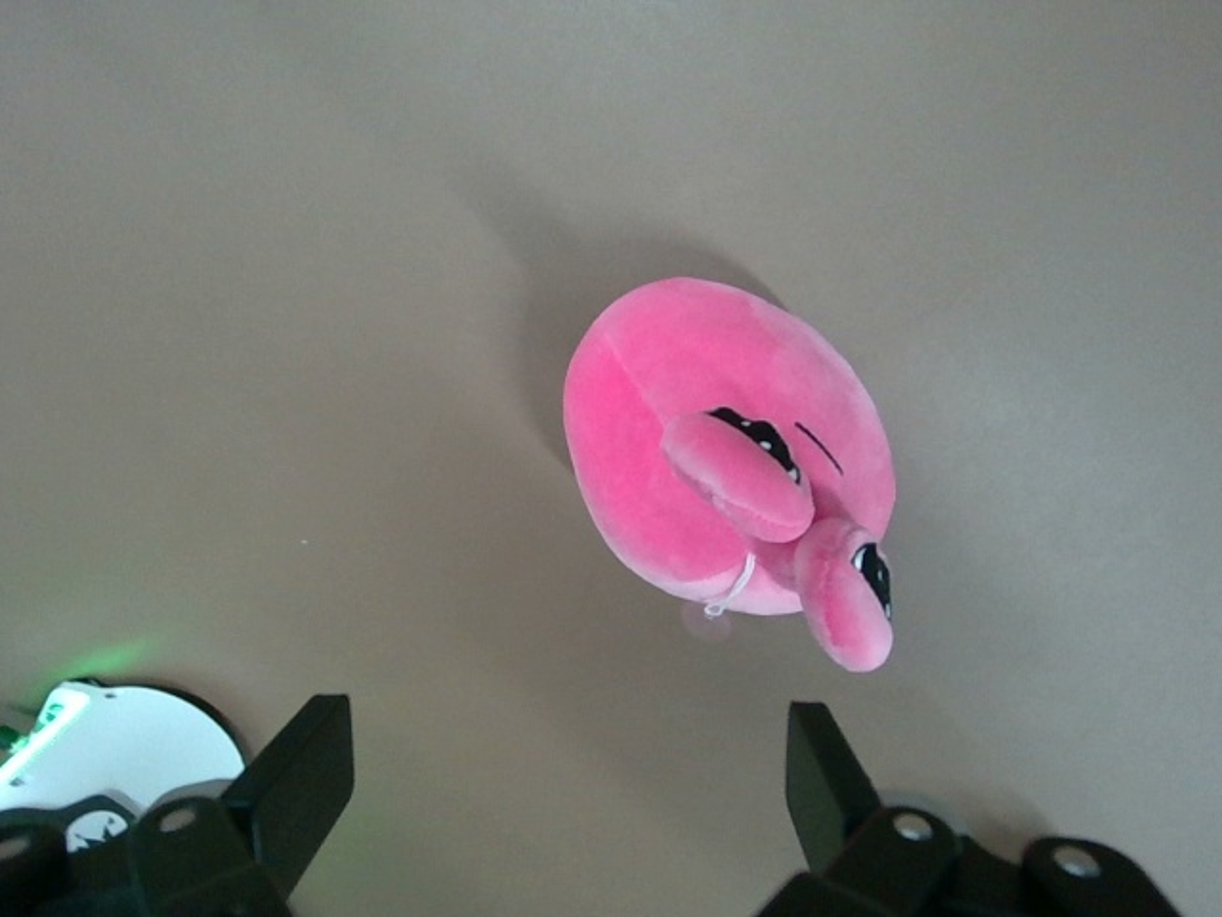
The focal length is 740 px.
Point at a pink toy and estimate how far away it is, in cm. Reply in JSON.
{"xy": [728, 440], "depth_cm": 26.9}
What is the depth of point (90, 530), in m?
0.520
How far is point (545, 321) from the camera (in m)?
0.436
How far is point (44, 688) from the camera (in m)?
0.577
